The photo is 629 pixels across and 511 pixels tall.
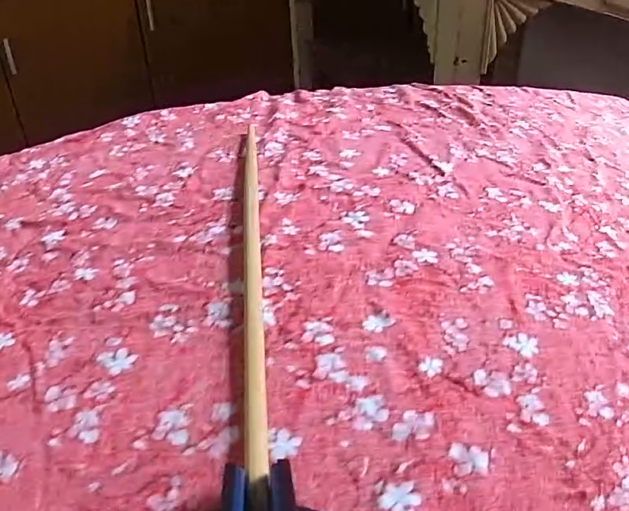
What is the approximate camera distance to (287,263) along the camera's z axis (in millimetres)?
190

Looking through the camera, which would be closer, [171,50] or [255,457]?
[255,457]

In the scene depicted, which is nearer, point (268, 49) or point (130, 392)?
point (130, 392)

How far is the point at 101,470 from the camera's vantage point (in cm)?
11.7

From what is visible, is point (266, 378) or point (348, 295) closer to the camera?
point (266, 378)

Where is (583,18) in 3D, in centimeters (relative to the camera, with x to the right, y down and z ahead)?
(63.2, -58.6, 92.1)

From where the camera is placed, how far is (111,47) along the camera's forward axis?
111.1 cm

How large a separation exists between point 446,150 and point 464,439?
0.626 feet

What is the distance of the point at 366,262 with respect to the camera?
193 mm

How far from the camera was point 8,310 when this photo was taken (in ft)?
0.551

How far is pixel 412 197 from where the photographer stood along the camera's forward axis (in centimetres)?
23.3

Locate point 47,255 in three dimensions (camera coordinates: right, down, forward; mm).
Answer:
(-118, -5, 196)

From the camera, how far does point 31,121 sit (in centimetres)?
112.9

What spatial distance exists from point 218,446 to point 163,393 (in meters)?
0.027

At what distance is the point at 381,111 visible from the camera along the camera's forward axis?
0.319 m

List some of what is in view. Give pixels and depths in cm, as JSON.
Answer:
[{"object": "tablecloth", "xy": [535, 358], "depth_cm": 15.6}]

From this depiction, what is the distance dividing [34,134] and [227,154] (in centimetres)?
117.3

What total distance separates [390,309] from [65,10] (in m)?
1.225
